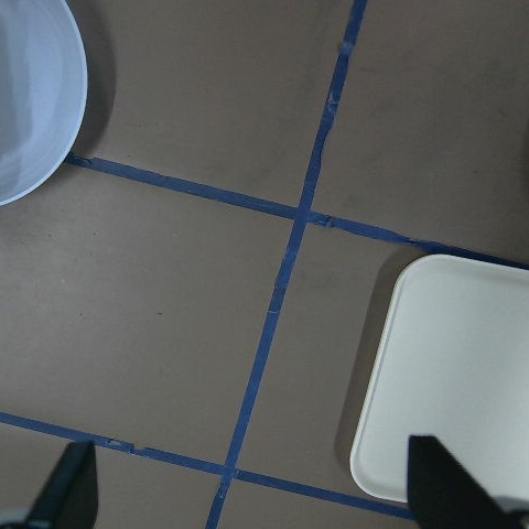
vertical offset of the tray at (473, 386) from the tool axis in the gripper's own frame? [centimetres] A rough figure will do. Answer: Shift 8 centimetres down.
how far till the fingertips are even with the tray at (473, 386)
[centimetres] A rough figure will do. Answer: Looks like 27 centimetres.
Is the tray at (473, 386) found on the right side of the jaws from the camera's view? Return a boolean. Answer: true
